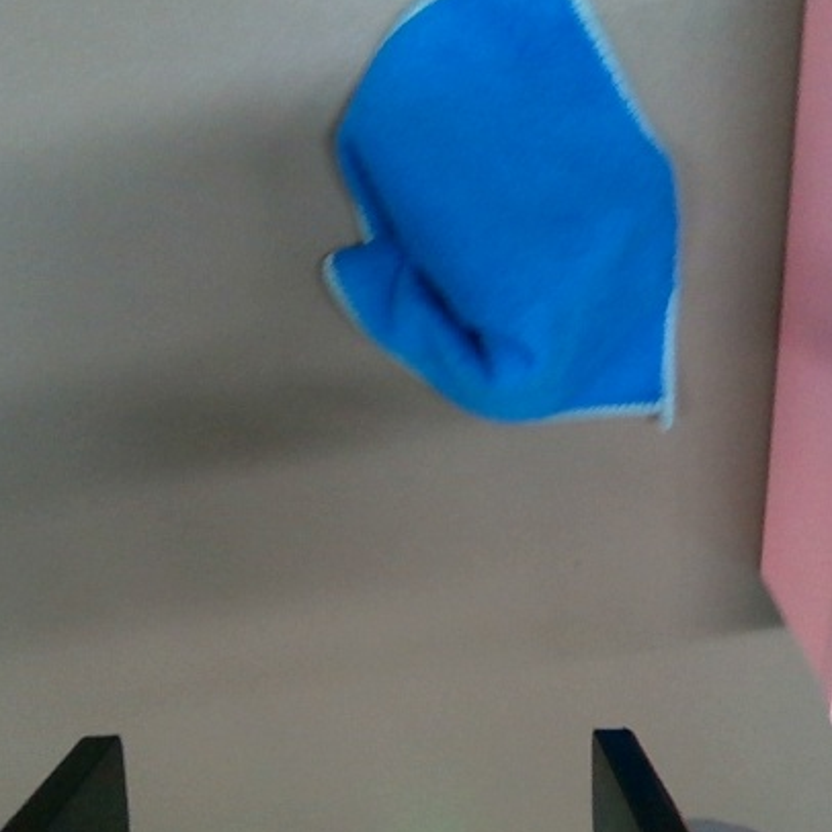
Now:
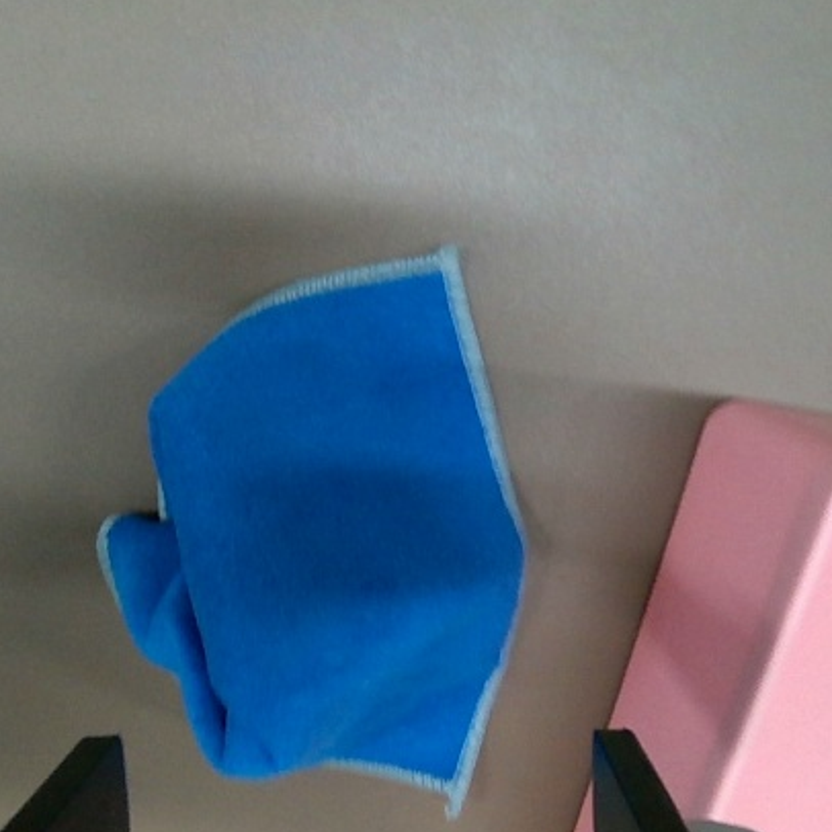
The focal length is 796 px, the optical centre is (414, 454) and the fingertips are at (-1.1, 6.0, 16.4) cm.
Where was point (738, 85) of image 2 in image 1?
out of view
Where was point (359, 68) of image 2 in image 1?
out of view
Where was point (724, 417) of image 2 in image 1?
out of view
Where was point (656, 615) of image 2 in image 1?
[802, 181]
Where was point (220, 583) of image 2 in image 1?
[445, 243]
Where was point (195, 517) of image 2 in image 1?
[409, 201]
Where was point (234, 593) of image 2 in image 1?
[459, 246]
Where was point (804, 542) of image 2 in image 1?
out of view
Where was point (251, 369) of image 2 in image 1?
[409, 78]
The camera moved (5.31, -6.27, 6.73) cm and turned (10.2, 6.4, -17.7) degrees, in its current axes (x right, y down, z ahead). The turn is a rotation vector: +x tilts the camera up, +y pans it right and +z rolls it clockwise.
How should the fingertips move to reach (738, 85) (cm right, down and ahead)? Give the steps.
In image 1: out of view, so can't triangulate
Depth by eye: about 25.4 cm
Right of the camera: about 10.5 cm
Down from the camera: about -11.9 cm
Offset = (right, down, depth) - fingertips = (10.5, -11.9, 25.4) - (-1.1, 6.0, 16.4) = (11.6, -17.9, 9.0) cm
Is that point where the fingertips would close? no
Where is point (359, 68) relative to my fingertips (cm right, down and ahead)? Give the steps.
In image 1: out of view, so can't triangulate
Depth by eye: about 25.1 cm
Right of the camera = (x - centre x) * depth / focal length = (359 - 414) * 25.1 / 796 = -1.7 cm
Down from the camera = (y - centre y) * depth / focal length = (68 - 454) * 25.1 / 796 = -12.2 cm
Offset = (right, down, depth) - fingertips = (-1.7, -12.2, 25.1) - (-1.1, 6.0, 16.4) = (-0.6, -18.2, 8.7) cm
Is that point where the fingertips would close? no
